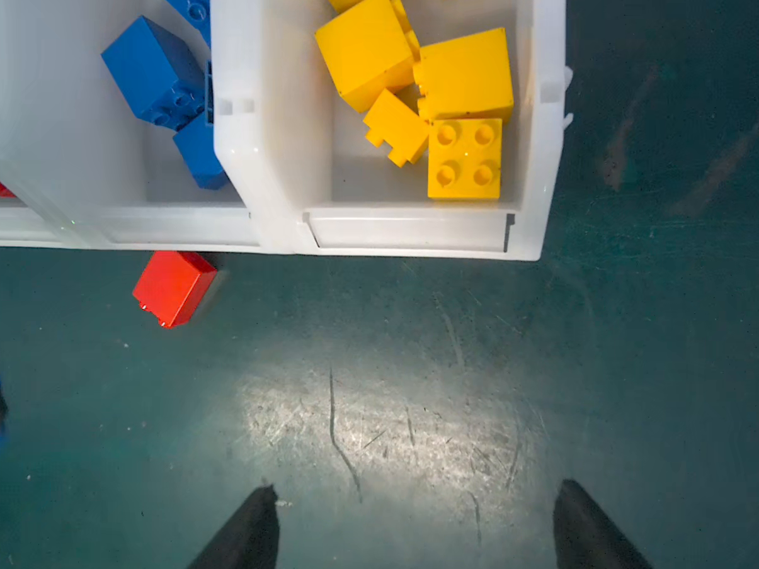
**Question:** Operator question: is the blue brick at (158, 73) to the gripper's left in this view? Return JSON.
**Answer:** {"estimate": true}

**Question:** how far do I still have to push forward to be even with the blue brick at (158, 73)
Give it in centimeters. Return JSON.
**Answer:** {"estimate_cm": 17.8}

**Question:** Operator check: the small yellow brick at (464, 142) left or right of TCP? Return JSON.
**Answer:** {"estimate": "right"}

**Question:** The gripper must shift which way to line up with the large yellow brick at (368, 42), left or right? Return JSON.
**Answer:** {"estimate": "left"}

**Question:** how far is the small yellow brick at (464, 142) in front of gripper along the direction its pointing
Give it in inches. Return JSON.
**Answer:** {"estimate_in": 5.0}

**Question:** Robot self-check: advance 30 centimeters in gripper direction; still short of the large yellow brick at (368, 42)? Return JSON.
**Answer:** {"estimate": false}

